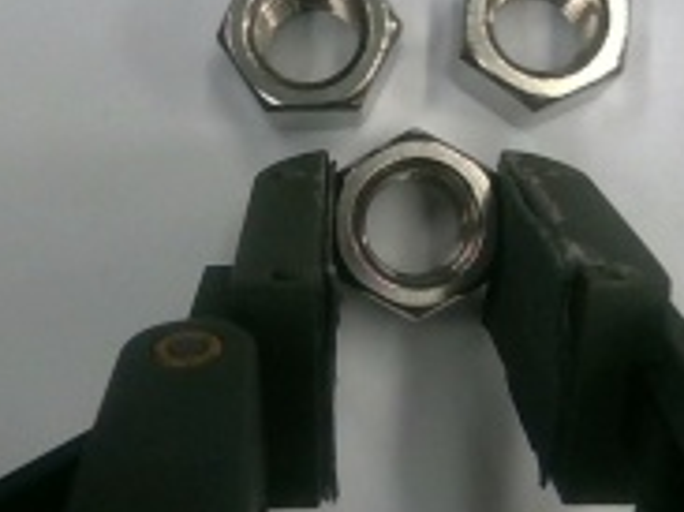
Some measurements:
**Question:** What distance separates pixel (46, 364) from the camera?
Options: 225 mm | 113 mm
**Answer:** 113 mm

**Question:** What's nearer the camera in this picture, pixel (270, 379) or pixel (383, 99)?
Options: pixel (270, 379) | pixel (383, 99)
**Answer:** pixel (270, 379)

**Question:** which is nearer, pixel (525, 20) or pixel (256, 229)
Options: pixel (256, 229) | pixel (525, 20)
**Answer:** pixel (256, 229)

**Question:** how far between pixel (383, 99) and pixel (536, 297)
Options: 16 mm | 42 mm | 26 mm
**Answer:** 42 mm

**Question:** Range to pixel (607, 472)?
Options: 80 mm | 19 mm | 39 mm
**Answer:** 80 mm

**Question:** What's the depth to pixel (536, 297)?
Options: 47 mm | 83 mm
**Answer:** 83 mm

